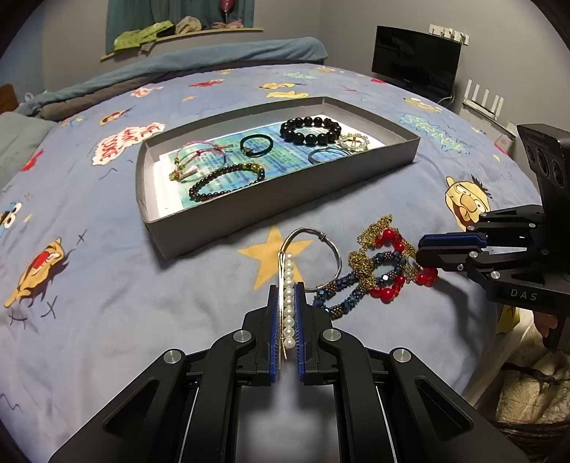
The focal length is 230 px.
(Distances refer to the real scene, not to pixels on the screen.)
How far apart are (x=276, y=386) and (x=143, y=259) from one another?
130mm

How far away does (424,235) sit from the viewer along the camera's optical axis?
0.528 feet

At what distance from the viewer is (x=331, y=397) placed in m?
0.101

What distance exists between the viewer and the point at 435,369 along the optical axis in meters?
0.106

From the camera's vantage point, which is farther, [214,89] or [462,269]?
[214,89]

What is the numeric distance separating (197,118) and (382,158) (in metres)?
0.336

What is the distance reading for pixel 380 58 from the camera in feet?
4.186

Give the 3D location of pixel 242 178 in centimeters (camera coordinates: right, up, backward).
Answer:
(-4.1, 5.1, -21.3)

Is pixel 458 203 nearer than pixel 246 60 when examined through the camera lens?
Yes

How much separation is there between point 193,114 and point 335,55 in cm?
213.3

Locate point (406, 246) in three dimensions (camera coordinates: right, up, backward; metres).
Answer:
(0.099, -0.012, -0.167)

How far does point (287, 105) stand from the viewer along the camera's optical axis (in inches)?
12.34

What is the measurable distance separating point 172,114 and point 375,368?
1.725 feet

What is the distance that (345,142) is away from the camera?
0.898 feet

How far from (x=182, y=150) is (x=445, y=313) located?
0.333 m

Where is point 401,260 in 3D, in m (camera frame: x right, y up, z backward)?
(0.091, -0.023, -0.159)

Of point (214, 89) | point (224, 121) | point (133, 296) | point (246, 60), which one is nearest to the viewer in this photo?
point (133, 296)

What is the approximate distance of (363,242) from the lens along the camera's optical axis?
0.552 feet

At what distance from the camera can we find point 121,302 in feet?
0.394

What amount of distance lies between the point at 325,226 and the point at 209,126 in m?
0.217

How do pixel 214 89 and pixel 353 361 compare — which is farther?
pixel 214 89

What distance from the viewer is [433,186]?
21.3cm

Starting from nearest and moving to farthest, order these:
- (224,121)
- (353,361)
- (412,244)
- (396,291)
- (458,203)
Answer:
(353,361) → (396,291) → (412,244) → (458,203) → (224,121)
